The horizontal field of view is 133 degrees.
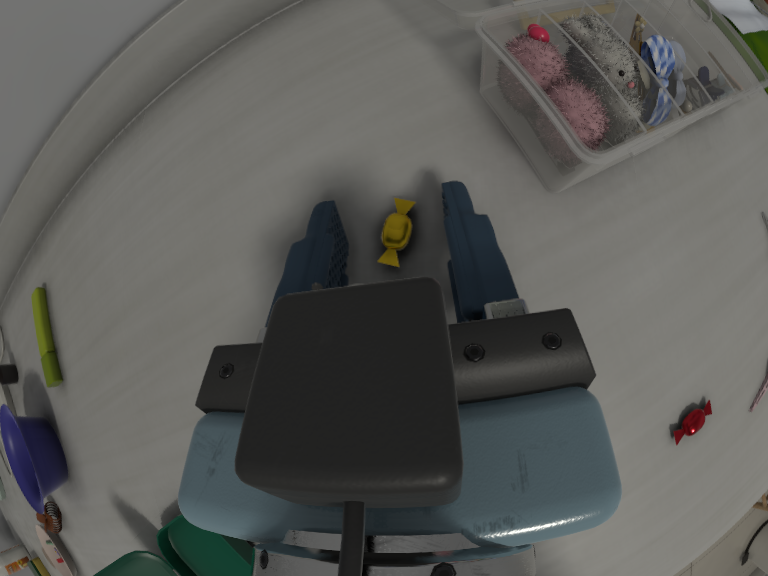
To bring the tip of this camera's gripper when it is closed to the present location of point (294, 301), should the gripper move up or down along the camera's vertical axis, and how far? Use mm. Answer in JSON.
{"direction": "down", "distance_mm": 37}

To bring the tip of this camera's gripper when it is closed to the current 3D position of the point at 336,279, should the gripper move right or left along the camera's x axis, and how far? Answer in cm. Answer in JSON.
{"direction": "left", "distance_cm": 2.3}

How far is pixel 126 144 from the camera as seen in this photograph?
22.6 centimetres

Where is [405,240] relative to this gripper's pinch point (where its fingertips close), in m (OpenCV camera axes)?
(0.007, 0.010, 0.014)

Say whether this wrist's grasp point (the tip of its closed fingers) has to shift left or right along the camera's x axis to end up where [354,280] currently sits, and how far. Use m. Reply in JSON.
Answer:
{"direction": "left", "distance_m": 0.020}

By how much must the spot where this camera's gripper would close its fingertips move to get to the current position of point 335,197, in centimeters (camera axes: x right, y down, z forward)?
(-3.2, -1.8, 3.2)

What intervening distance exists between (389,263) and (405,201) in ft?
0.113

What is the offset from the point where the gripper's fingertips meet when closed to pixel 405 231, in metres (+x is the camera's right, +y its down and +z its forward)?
(0.007, 0.006, 0.013)

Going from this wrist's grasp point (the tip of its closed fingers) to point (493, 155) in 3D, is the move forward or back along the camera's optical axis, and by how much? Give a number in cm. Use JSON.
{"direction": "forward", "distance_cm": 1.9}

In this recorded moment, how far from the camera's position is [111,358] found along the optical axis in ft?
0.691

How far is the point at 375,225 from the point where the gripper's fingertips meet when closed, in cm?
2.8

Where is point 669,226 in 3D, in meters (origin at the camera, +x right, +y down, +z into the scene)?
(0.179, -0.039, 0.152)

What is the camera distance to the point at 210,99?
21.1cm

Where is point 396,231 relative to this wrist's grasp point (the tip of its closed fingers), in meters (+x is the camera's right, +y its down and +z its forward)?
(0.002, 0.006, 0.013)

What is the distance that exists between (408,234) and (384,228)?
0.51 inches

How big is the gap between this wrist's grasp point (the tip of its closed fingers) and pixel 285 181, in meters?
0.081

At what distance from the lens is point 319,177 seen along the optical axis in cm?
18.9

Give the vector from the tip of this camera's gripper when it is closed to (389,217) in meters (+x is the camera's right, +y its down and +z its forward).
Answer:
(-0.001, -0.002, 0.016)

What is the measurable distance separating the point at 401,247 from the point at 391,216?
0.67 inches

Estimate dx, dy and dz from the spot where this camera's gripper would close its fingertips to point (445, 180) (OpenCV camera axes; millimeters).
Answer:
(30, -25, 22)
